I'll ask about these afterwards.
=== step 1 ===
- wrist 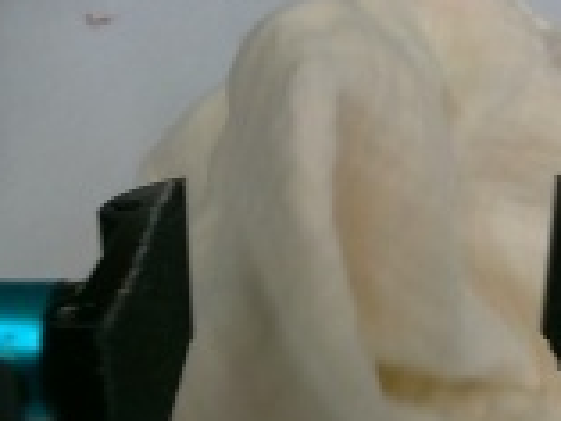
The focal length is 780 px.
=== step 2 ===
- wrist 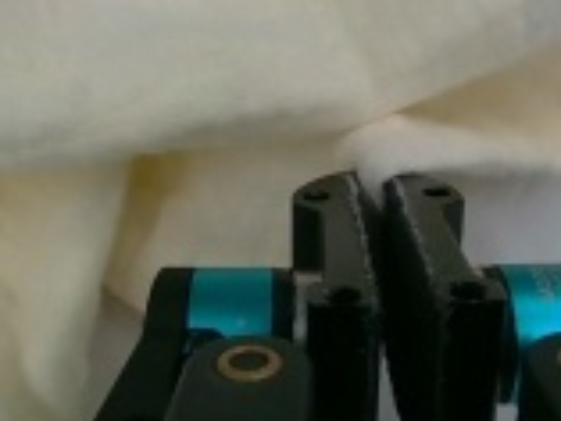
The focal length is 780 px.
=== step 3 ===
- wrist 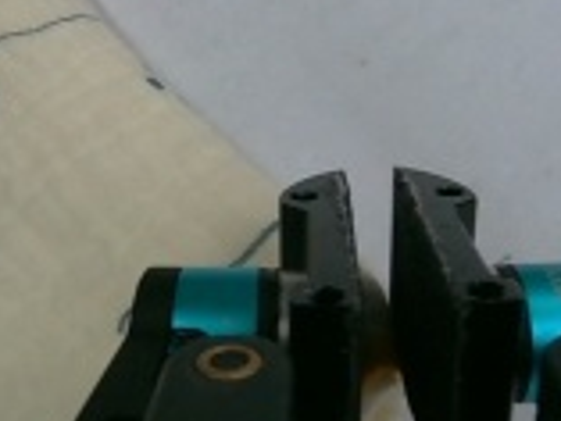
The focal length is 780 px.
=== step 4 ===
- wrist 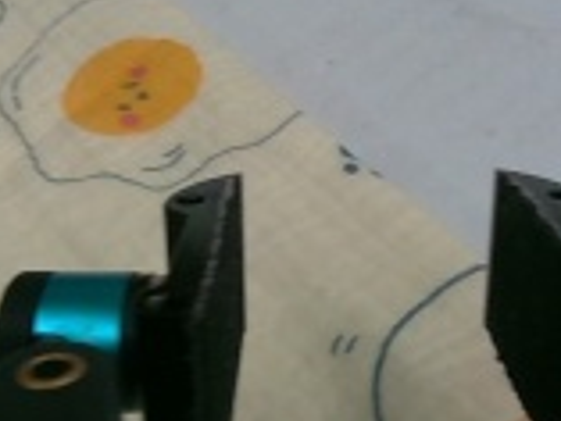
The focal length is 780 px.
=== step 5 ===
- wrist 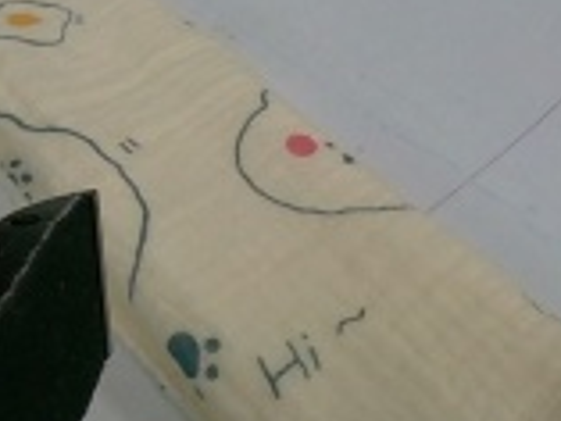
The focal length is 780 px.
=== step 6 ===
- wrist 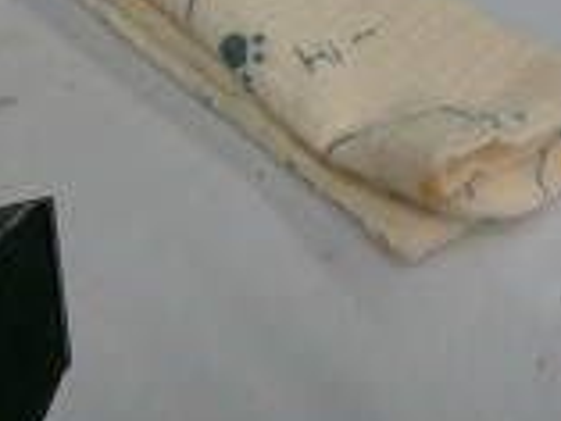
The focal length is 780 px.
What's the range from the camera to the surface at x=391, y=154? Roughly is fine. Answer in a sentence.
From the viewpoint of this photo, the surface at x=391, y=154 is 18 centimeters away.

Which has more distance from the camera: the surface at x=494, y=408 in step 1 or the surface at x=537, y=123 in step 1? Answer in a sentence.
Between the surface at x=537, y=123 in step 1 and the surface at x=494, y=408 in step 1, the one lying at greater depth is the surface at x=537, y=123 in step 1.

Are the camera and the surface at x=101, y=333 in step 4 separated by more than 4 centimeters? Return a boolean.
true

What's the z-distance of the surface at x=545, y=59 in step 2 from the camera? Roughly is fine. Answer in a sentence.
The image puts the surface at x=545, y=59 in step 2 at a depth of 12 centimeters.

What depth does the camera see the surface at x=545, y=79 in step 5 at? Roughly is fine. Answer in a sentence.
From where the picture was taken, the surface at x=545, y=79 in step 5 is about 23 centimeters away.

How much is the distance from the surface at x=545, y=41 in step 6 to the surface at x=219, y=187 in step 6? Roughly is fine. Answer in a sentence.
Going straight from the surface at x=545, y=41 in step 6 to the surface at x=219, y=187 in step 6 covers 11 centimeters.

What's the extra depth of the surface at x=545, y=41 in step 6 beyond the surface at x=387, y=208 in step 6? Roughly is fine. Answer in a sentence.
The extra depth of the surface at x=545, y=41 in step 6 over the surface at x=387, y=208 in step 6 is 5 centimeters.

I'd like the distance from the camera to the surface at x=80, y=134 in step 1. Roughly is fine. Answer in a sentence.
The camera sees the surface at x=80, y=134 in step 1 at a depth of 25 centimeters.

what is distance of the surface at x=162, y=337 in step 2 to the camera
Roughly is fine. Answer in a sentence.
Looking through the camera, the surface at x=162, y=337 in step 2 is about 8 centimeters away.

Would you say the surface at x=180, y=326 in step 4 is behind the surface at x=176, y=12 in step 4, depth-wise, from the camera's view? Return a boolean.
false

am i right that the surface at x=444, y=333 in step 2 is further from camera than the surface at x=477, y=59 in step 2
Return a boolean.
false

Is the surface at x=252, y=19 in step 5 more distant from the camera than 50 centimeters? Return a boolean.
false

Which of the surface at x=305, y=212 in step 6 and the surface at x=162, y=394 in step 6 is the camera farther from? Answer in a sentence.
Given the surface at x=305, y=212 in step 6 and the surface at x=162, y=394 in step 6, the farther one from the lens is the surface at x=305, y=212 in step 6.

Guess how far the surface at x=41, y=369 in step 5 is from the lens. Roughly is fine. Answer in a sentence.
The surface at x=41, y=369 in step 5 appears at a camera distance of 8 centimeters.

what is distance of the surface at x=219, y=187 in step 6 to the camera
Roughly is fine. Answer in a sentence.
The camera depth at the surface at x=219, y=187 in step 6 is 21 centimeters.

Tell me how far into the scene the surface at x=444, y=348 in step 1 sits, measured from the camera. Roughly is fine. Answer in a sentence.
Along the camera's viewing axis, the surface at x=444, y=348 in step 1 is 16 centimeters out.

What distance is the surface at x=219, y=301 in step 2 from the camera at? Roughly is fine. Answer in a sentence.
The depth of the surface at x=219, y=301 in step 2 is 9 centimeters.

